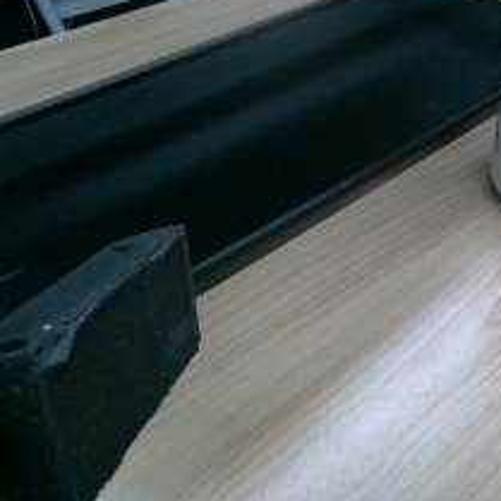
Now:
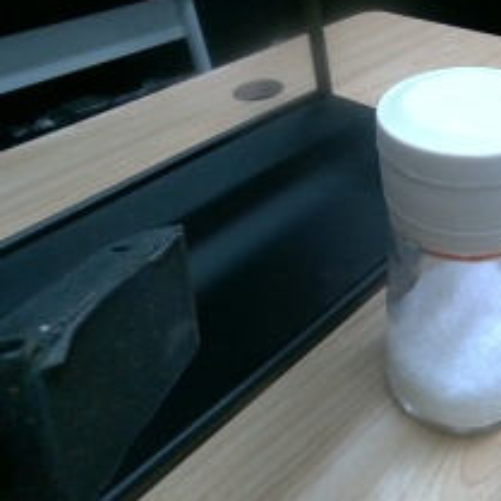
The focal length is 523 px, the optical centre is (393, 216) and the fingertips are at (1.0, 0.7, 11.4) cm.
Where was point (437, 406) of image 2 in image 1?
out of view
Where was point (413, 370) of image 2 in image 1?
out of view
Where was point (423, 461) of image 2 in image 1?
out of view
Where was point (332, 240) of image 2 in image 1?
[434, 83]
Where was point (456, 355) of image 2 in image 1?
out of view
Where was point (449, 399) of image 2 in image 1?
out of view
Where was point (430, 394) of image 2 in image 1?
out of view
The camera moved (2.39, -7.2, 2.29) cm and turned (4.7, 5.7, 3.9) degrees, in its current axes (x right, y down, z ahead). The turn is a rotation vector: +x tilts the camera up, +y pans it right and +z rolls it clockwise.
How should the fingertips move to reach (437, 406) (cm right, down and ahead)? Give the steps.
Same point in image 1: out of view, so can't triangulate
Estimated depth ≈ 22.0 cm
Right of the camera = (x − centre x) × depth / focal length = (437 − 393) × 22.0 / 523 = 1.9 cm
Down from the camera = (y − centre y) × depth / focal length = (406 − 216) × 22.0 / 523 = 8.0 cm
From the fingertips = (right, down, depth) − fingertips = (1.9, 8.0, 22.0) − (1.0, 0.7, 11.4) = (0.9, 7.3, 10.6) cm
Between the fingers? no
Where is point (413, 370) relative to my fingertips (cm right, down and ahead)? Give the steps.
Same point in image 1: out of view, so can't triangulate
Estimated depth ≈ 21.9 cm
Right of the camera = (x − centre x) × depth / focal length = (413 − 393) × 21.9 / 523 = 0.8 cm
Down from the camera = (y − centre y) × depth / focal length = (370 − 216) × 21.9 / 523 = 6.4 cm
From the fingertips = (right, down, depth) − fingertips = (0.8, 6.4, 21.9) − (1.0, 0.7, 11.4) = (-0.2, 5.7, 10.5) cm
Between the fingers? no
